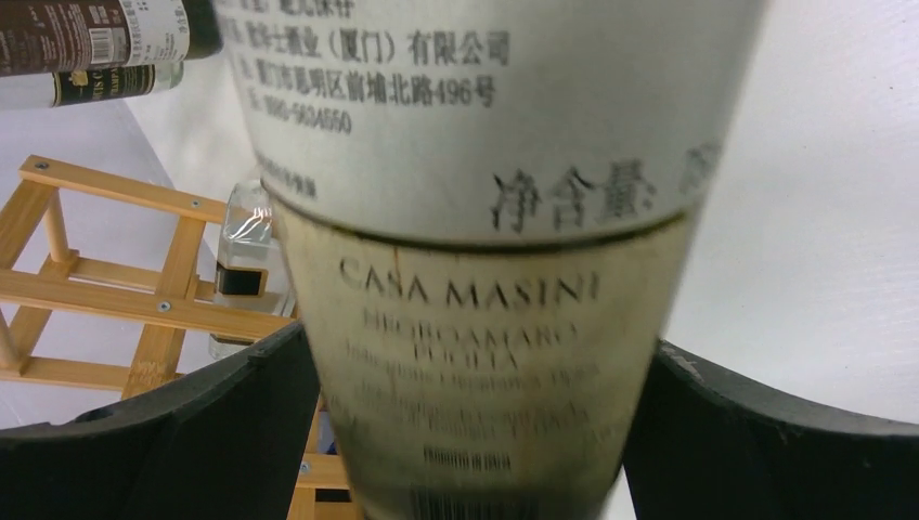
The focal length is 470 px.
### Do you agree or disagree: the gripper isn't to the right of the wine bottle located at [62, 35] in the wrist camera image.
disagree

### If the camera turned away from the wine rack located at [160, 298] by mistake, from which edge of the view would the wine rack located at [160, 298] leave, left or right?
left

